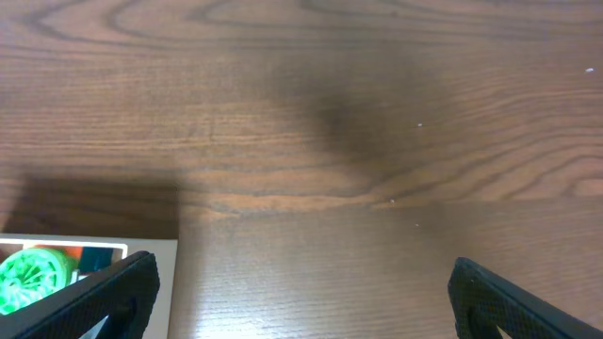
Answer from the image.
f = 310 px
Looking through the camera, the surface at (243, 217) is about 32.0 cm away.
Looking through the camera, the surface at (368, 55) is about 36.3 cm away.
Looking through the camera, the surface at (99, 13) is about 36.8 cm away.
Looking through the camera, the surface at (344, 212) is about 32.3 cm away.
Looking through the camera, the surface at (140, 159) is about 33.2 cm away.
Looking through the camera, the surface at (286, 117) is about 34.5 cm away.
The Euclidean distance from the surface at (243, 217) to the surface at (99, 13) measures 30.7 cm.
